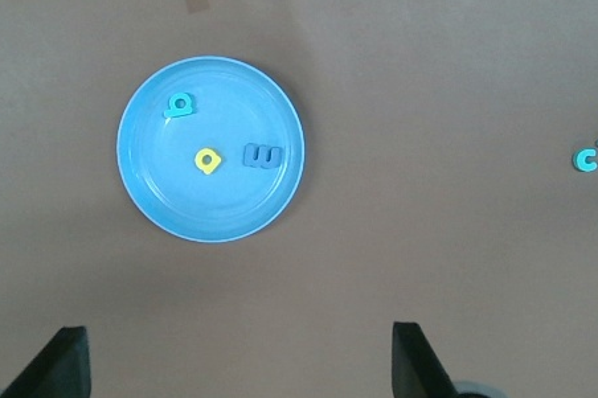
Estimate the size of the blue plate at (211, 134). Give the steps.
True size ≈ 19.8 cm
Edge pixels: (144, 82), (277, 215)
Size in pixels = sqrt((277 - 144)^2 + (215 - 82)^2) = 188 px
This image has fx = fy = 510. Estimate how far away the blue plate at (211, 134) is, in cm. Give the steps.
Depth = focal length * true size / size in pixels = 510 * 19.8 / 188 = 53.7 cm
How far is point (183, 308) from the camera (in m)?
0.58
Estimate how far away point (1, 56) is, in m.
0.56
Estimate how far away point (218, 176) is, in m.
0.56
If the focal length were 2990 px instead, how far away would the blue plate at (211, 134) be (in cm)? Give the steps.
Depth = focal length * true size / size in pixels = 2990 * 19.8 / 188 = 314.9 cm
